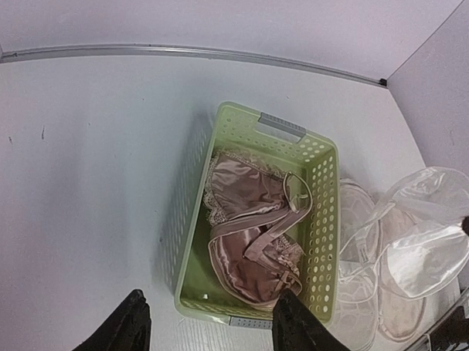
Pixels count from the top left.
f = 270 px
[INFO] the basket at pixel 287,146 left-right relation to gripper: right
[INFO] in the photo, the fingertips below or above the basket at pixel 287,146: below
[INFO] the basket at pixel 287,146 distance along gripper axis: 343 millimeters
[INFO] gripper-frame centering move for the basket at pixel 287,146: 123 millimeters to the right, then 65 millimeters down
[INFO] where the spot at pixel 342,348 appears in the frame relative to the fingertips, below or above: below
